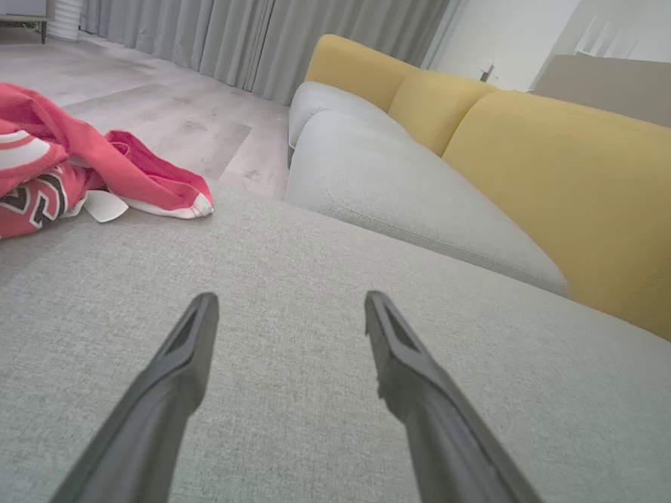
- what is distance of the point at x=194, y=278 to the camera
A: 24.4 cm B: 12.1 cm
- A
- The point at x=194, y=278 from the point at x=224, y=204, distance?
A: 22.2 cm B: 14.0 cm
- B
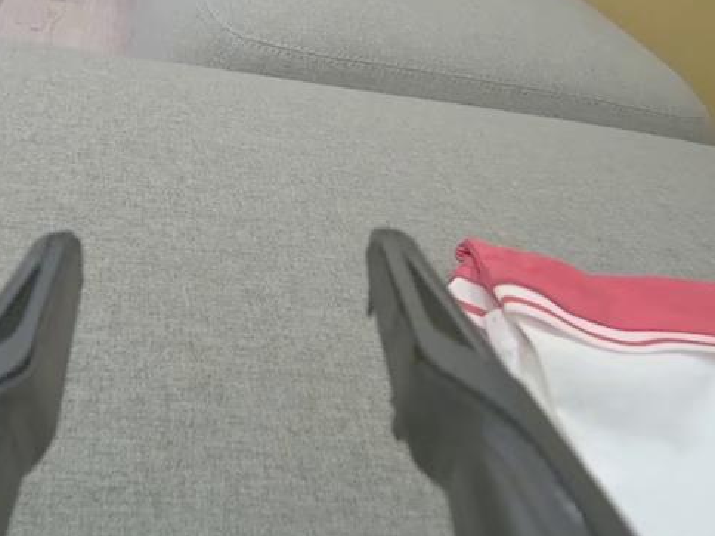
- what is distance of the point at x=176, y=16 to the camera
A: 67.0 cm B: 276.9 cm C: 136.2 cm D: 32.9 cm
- A
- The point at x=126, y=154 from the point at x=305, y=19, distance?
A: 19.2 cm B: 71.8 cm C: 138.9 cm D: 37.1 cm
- D
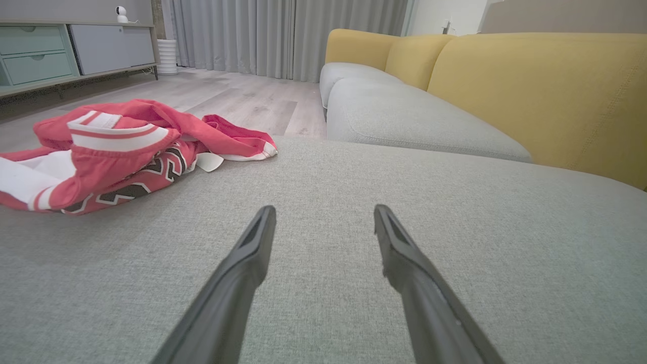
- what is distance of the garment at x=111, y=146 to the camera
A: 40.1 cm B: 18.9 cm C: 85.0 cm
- B
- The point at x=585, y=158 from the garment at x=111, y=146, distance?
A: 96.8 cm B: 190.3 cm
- A
